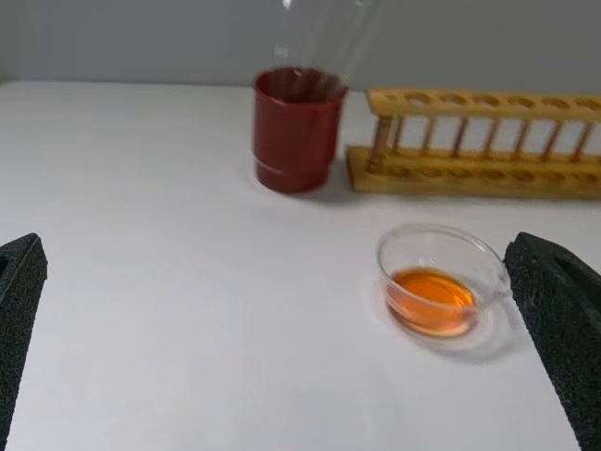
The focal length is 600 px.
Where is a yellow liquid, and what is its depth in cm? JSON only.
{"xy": [442, 319], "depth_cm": 40.1}
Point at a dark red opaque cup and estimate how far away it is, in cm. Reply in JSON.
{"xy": [298, 115], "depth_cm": 49.2}
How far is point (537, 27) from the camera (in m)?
0.652
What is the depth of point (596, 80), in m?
0.687
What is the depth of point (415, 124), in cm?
62.2
